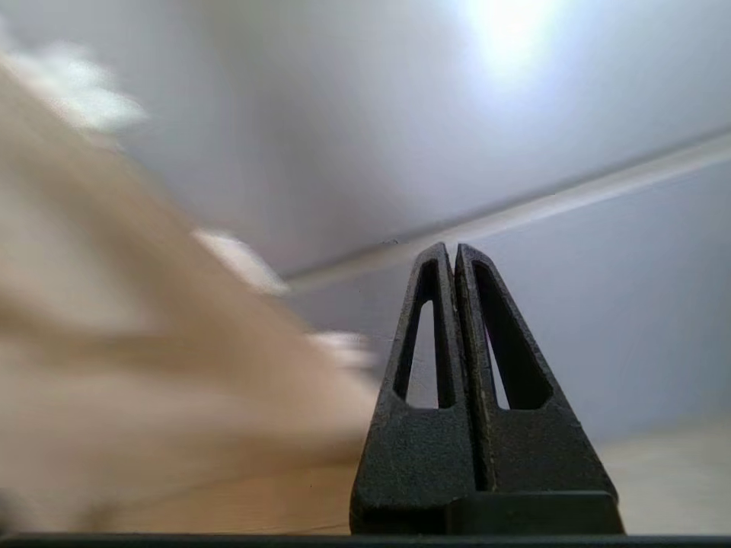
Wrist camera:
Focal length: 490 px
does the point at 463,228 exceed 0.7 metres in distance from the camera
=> No
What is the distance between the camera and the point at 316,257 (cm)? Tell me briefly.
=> Looking through the camera, the point at 316,257 is about 51.7 centimetres away.
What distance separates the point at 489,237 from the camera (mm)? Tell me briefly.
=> The distance between the lens and the point at 489,237 is 467 millimetres.
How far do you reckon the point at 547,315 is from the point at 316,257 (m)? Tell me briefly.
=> Measured point to point, the point at 547,315 and the point at 316,257 are 0.293 metres apart.
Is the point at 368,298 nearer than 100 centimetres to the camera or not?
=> Yes
